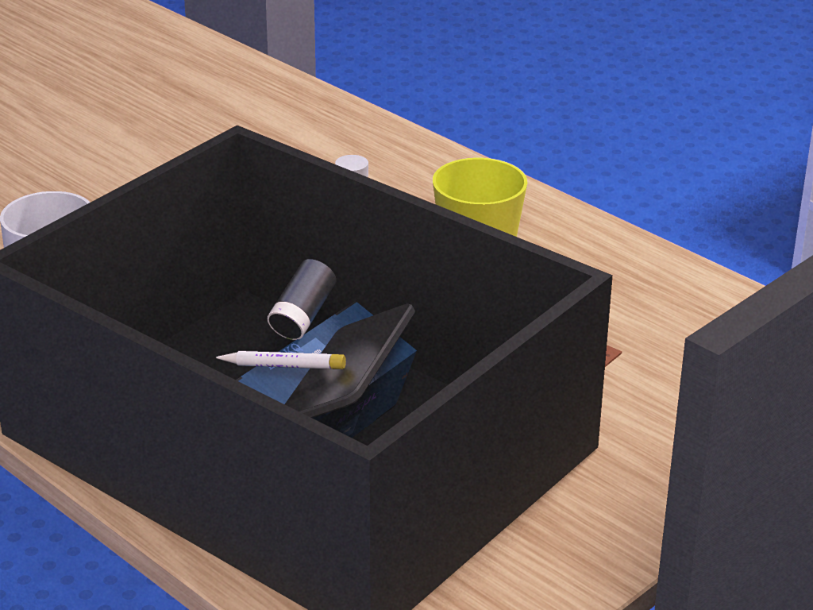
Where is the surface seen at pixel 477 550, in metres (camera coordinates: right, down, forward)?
(0.055, 0.190, 1.379)

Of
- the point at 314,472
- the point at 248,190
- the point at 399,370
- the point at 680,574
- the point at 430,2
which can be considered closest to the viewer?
the point at 680,574

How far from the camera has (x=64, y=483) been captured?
145.0 centimetres

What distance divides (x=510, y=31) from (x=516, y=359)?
2451mm

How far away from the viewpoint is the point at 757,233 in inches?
118.80

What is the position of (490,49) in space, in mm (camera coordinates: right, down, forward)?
(169, -516, 3616)

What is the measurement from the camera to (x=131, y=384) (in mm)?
1344

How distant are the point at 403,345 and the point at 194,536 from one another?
0.24m

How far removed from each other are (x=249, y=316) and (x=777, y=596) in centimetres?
74.0

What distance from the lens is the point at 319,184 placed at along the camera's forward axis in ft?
5.09

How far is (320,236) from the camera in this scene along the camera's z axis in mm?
1581

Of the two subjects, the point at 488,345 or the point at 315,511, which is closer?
the point at 315,511

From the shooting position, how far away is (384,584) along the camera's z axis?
127.9 centimetres

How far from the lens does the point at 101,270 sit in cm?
151.0

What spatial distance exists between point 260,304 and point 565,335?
39.1cm

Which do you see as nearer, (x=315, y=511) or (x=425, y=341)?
(x=315, y=511)

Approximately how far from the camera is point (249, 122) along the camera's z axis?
198.0 centimetres

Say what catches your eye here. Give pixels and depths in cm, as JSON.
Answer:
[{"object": "battery", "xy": [302, 299], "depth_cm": 144.8}]
